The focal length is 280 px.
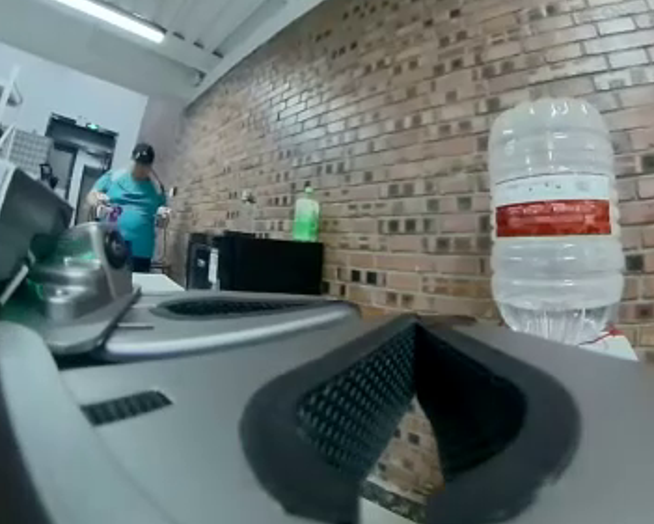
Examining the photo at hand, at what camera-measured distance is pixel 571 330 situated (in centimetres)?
33.8

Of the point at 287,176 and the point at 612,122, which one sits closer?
the point at 612,122

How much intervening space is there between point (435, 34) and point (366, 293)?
3.161ft

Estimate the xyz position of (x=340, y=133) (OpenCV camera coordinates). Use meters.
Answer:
(0.034, -0.513, 1.072)

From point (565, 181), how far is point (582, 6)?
682 mm

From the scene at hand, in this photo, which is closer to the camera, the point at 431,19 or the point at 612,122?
the point at 612,122

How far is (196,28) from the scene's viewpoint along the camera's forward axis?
83.19 inches

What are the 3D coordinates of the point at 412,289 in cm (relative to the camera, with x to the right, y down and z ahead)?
(25.5, 9.3, 85.8)

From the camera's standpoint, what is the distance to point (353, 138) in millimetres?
1017

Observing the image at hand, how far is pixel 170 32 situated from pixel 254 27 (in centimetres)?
101.9

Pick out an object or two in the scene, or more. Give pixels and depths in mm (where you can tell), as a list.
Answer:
- person [131, 198]
- bottle [556, 219]: 319 mm

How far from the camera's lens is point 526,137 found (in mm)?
338

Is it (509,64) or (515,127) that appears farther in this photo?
(509,64)

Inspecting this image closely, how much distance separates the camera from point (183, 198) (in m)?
2.599

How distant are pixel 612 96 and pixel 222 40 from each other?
3.123m

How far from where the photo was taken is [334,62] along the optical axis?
1.106 meters

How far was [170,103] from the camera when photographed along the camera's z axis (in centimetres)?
307.6

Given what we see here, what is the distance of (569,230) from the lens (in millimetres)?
309
